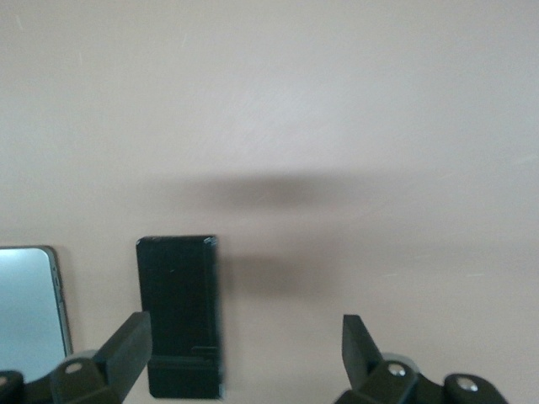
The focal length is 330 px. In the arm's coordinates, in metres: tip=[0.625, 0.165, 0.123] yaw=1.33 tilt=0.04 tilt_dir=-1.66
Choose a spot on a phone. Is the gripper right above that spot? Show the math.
Phone: at (34, 332)
Spot straight below the gripper: (264, 251)
Gap right in the image: about -0.216 m
Gap up in the image: about -0.075 m
Image right, in the arm's axes = (cos(yaw), sin(yaw)) = (cos(1.33), sin(1.33)) = (0.238, 0.971)
Image up, in the arm's axes = (-sin(yaw), cos(yaw)) = (-0.971, 0.238)
Move = gap right * image right + gap up * image up = -0.216 * (0.238, 0.971) + (-0.075) * (-0.971, 0.238) = (0.021, -0.228) m
New position = tip + move = (0.625, 0.165) + (0.021, -0.228) = (0.646, -0.063) m
Distance to move = sqrt(0.021^2 + (-0.228)^2) = 0.229 m
Lined up (within 0.02 m)? 0.229 >= 0.02, so no
